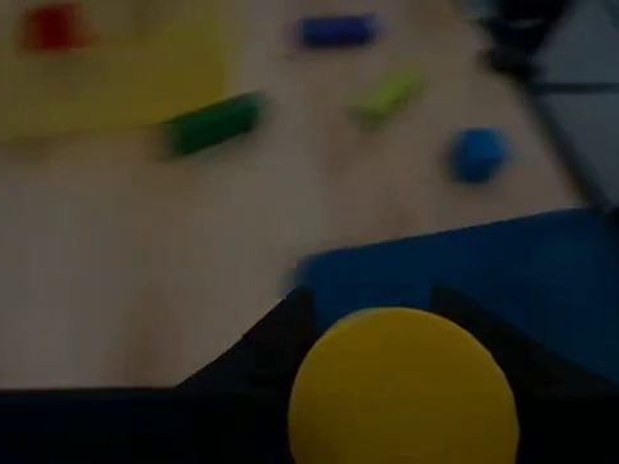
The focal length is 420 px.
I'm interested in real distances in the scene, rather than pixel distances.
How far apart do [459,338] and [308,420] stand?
0.082ft

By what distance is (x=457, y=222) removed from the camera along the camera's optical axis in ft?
0.969

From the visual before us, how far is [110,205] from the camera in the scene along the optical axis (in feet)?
0.919

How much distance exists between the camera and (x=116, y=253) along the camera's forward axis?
0.263 metres

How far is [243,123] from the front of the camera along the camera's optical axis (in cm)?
31.3

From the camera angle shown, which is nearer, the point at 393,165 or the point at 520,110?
the point at 393,165

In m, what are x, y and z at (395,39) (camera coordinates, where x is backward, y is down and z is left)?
(-0.401, -0.188, -0.084)

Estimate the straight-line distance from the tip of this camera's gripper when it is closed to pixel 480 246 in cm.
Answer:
13.0

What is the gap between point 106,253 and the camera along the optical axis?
26.3 cm

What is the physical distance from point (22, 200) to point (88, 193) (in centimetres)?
3.8

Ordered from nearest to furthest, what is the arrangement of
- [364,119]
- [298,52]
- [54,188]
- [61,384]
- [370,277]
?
[370,277]
[61,384]
[54,188]
[364,119]
[298,52]

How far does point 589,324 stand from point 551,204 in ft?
0.433

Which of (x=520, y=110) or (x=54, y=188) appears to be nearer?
(x=54, y=188)

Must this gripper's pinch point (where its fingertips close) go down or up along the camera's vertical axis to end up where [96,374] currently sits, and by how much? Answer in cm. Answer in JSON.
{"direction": "down", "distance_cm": 5.5}

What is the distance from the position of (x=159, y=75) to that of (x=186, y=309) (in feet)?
0.519

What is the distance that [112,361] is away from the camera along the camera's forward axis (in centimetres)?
23.0

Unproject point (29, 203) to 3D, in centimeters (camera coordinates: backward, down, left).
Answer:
(-27.7, -1.8, 17.7)

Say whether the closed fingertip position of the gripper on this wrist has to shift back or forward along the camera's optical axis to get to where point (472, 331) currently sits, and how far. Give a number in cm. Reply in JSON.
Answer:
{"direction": "back", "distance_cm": 3.3}

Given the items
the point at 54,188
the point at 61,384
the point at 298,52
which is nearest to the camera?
the point at 61,384

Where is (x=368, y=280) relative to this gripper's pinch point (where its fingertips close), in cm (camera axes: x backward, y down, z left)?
(-9.2, 0.3, -1.0)

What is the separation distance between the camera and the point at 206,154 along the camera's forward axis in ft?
1.011

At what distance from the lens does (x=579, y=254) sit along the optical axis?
0.221m

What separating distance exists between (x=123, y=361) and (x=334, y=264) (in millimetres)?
128

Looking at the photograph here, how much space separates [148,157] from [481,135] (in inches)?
9.48

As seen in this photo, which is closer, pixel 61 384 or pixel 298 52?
pixel 61 384

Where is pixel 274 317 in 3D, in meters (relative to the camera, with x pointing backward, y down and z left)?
(-0.086, 0.018, 0.007)

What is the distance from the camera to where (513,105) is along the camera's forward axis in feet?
1.206
